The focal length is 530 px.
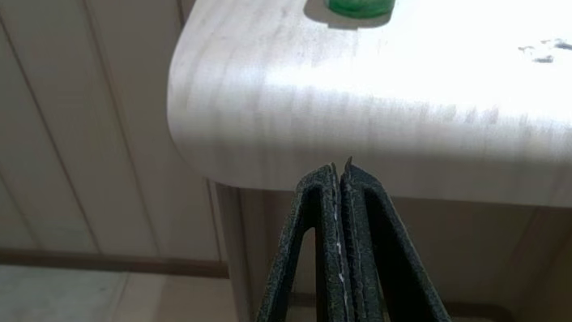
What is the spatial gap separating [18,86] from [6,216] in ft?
1.215

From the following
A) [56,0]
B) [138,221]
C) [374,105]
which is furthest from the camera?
[138,221]

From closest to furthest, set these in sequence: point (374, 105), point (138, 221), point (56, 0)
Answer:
point (374, 105) → point (56, 0) → point (138, 221)

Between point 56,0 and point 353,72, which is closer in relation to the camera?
point 353,72

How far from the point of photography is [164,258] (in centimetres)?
111.3

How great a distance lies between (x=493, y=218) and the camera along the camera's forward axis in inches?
32.98

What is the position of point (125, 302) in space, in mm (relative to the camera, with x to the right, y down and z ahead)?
(-332, 293, 1071)

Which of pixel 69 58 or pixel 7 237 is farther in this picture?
pixel 7 237

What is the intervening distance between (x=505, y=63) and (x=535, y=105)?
31 mm

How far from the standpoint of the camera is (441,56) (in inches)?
11.80

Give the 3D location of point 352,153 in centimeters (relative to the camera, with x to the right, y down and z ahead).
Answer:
(3.6, -0.3, 28.9)

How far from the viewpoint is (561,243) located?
2.663 feet

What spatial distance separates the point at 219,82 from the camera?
29.4cm

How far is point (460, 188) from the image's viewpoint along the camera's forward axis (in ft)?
0.978

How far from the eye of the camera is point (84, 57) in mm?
776

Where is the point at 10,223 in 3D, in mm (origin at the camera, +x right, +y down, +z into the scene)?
(-569, 130, 1084)

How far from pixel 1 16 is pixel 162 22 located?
228 mm

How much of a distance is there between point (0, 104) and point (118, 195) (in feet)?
0.814

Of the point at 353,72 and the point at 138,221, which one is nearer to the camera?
the point at 353,72

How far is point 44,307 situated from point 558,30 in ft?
3.533

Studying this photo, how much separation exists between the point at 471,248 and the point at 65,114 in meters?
0.709

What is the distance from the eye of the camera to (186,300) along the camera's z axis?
106.7 centimetres

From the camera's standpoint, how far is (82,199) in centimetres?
100.3
